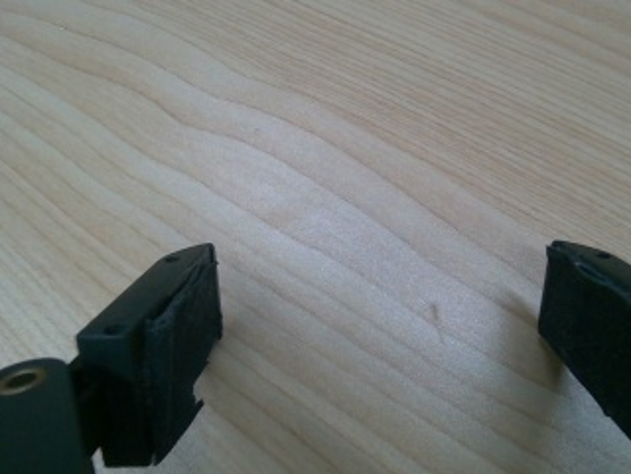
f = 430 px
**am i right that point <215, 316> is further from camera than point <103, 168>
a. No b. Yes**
a. No

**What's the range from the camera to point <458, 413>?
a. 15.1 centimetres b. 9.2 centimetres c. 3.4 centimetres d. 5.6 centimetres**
b. 9.2 centimetres

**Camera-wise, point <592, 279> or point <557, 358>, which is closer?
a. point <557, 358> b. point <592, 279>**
b. point <592, 279>

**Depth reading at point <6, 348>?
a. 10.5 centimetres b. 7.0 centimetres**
a. 10.5 centimetres

